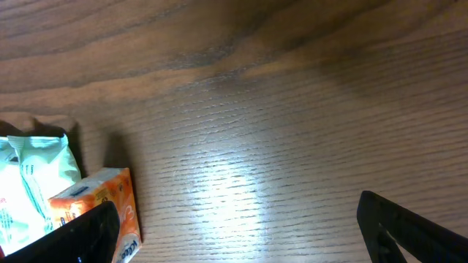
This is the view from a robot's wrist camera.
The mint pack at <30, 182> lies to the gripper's left.
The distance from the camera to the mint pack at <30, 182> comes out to 17.4 cm.
